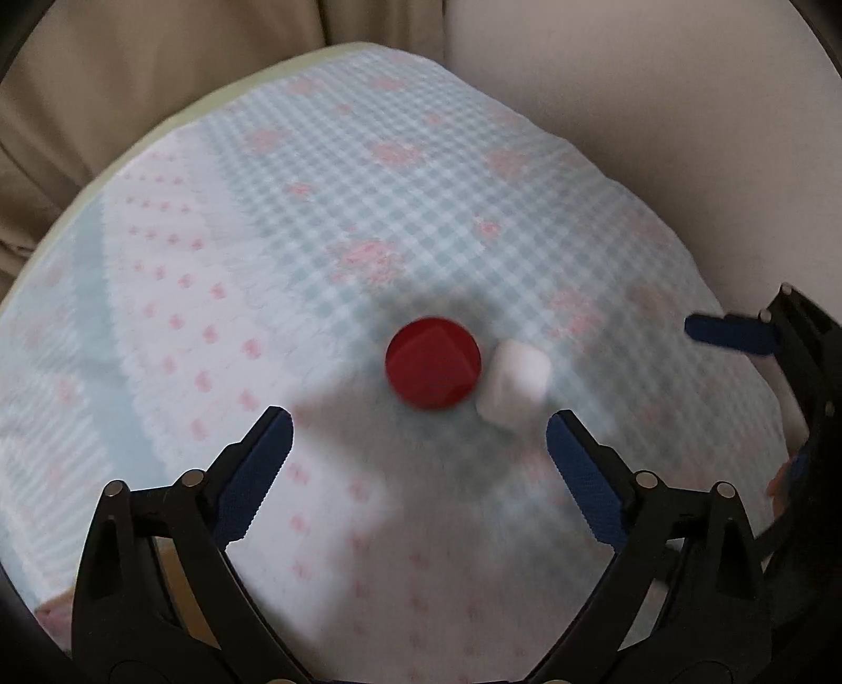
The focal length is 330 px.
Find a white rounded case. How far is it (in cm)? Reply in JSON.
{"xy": [514, 387], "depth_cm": 20.0}
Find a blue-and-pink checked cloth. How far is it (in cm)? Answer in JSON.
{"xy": [327, 174], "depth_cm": 27.7}
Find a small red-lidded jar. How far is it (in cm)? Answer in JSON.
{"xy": [433, 362], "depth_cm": 18.3}
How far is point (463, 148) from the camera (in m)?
0.30
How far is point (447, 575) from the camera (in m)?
0.16
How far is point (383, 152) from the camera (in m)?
0.29
